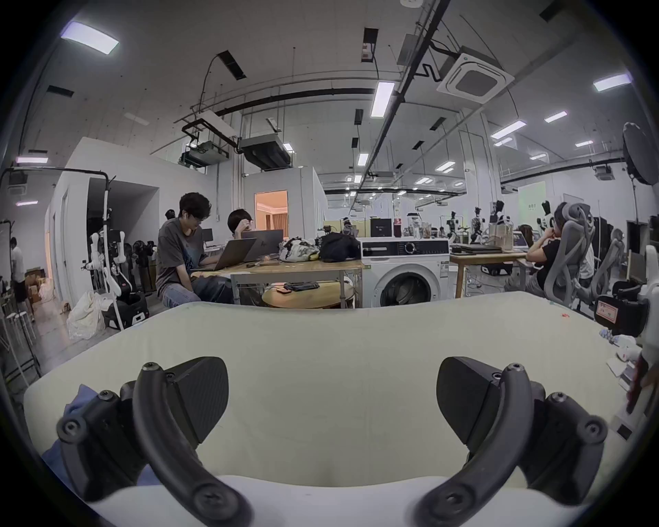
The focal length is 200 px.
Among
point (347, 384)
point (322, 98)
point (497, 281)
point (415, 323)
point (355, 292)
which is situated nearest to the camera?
point (347, 384)

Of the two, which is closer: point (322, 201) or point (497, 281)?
point (497, 281)

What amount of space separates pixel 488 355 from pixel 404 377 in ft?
0.855

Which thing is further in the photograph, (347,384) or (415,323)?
(415,323)

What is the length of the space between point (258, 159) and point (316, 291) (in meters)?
4.624

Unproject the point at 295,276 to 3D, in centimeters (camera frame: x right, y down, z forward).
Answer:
(-19.5, 7.2, 109.7)

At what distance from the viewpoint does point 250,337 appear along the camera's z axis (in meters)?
0.600

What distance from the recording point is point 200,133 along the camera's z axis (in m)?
3.688

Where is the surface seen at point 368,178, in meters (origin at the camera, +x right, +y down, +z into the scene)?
(1.654, -3.637, 7.746)

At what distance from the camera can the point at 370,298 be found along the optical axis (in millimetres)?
1159

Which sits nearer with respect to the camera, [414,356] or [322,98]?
[414,356]

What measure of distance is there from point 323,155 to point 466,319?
8.368 metres

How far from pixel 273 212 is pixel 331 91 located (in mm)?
4331

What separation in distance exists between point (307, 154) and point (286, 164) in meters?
2.581

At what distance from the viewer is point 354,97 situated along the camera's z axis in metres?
4.470

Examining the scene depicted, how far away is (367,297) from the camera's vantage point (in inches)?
45.54

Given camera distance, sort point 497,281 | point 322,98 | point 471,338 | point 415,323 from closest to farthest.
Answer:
point 471,338 → point 415,323 → point 497,281 → point 322,98

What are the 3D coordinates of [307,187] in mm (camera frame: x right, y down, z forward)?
(-684, -2389, 5778)

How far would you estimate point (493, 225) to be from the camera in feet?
3.833

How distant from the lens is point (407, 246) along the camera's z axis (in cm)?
109.4

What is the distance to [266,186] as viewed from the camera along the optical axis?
5697mm

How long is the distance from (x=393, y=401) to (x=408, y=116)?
7.819 metres

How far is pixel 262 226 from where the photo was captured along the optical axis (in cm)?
620.0
